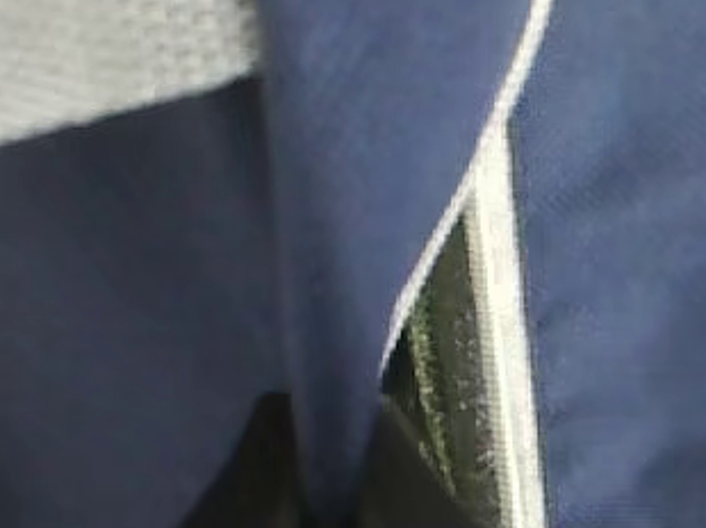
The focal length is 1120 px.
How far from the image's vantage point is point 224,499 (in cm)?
9.4

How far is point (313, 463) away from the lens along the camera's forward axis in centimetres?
10.0

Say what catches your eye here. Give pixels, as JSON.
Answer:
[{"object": "bag", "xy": [672, 176]}]

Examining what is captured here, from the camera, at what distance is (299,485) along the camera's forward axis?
0.10m

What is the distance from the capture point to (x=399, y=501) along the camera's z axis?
0.311 feet
